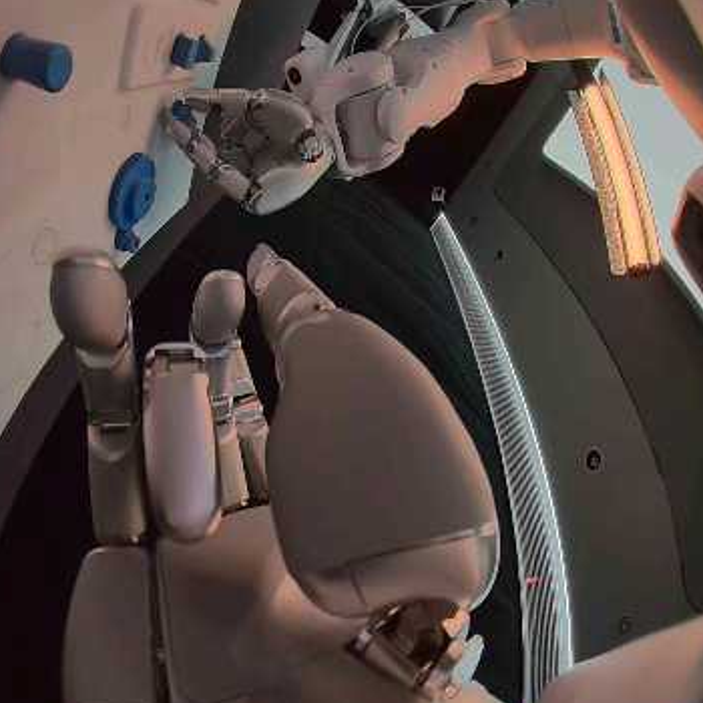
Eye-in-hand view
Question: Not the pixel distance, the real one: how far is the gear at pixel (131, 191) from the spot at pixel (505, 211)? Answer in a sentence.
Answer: The gear at pixel (131, 191) and the spot at pixel (505, 211) are 2.916 m apart.

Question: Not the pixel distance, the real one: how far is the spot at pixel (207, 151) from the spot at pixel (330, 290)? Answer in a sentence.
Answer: The spot at pixel (207, 151) and the spot at pixel (330, 290) are 1.001 m apart.

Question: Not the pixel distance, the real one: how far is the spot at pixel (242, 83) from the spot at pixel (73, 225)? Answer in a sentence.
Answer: The spot at pixel (242, 83) and the spot at pixel (73, 225) are 0.335 m apart.

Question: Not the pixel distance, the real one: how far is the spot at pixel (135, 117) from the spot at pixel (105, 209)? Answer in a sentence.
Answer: The spot at pixel (135, 117) and the spot at pixel (105, 209) are 0.070 m apart.

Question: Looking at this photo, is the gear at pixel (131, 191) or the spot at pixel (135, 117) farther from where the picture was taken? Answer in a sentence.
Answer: Of the pair the gear at pixel (131, 191) and the spot at pixel (135, 117), the one farther out is the gear at pixel (131, 191).

